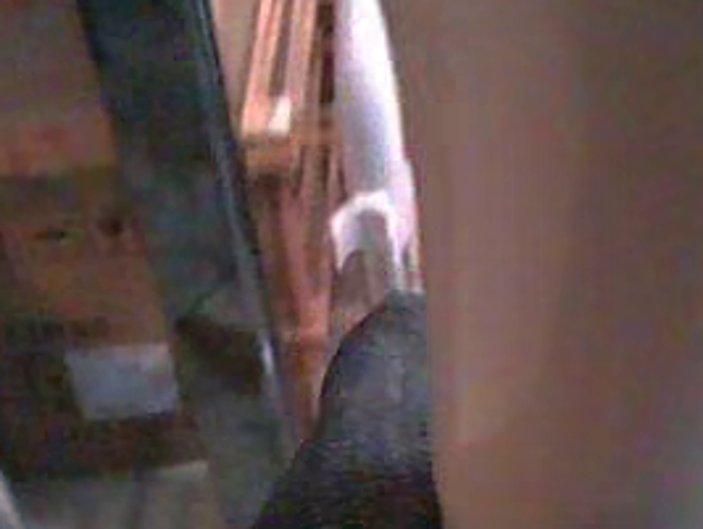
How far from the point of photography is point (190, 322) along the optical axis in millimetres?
827

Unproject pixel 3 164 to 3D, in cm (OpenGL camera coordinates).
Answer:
(-26.2, 7.5, -84.4)

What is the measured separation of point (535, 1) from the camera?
5.1 cm

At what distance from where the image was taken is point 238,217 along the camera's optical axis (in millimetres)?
785

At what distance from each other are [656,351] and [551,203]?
0.034ft

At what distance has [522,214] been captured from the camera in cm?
5.9

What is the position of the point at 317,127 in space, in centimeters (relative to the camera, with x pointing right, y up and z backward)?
(-2.4, 10.0, -80.0)

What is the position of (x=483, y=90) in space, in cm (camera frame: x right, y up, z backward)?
(0.7, 0.9, -5.6)

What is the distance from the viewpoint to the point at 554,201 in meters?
0.057

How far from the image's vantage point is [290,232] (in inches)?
32.70

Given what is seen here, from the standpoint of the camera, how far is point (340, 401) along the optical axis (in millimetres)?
75

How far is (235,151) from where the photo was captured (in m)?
0.770

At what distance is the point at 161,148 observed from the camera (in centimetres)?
73.9

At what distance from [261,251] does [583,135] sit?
778 millimetres
